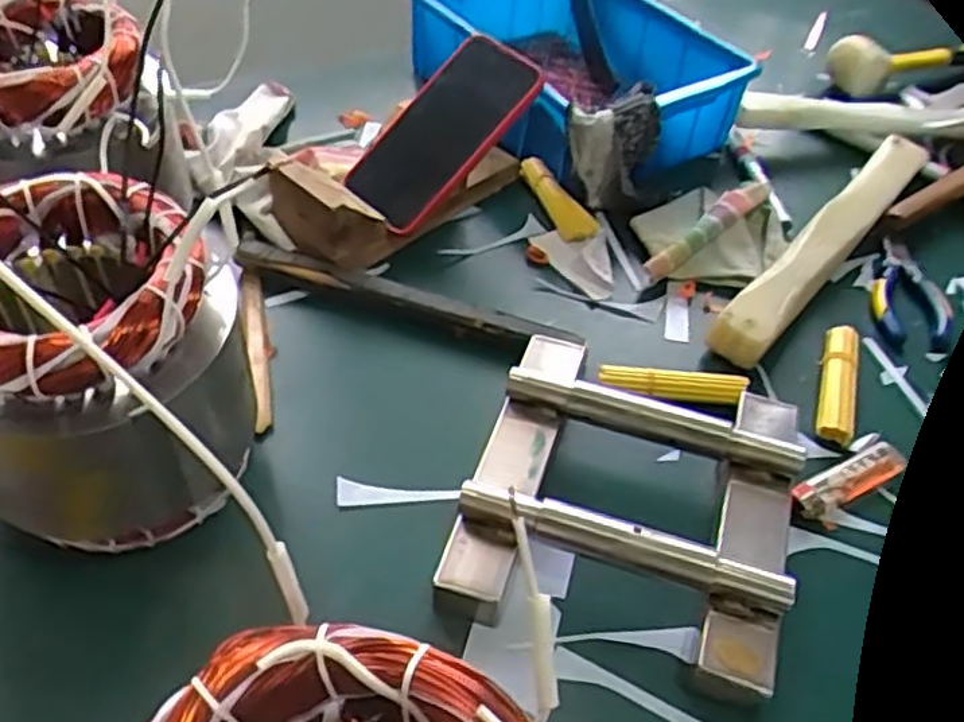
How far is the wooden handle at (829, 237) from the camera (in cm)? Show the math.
Edges: (908, 140), (721, 357)
Real span ≈ 22.7 cm
Span in pixels = √((908 − 721)² + (357 − 140)²) = 286 px
Focal length ≈ 850 px
Distance = focal length × real span / span in pixels = 850 × 22.7 / 286 = 67.5 cm
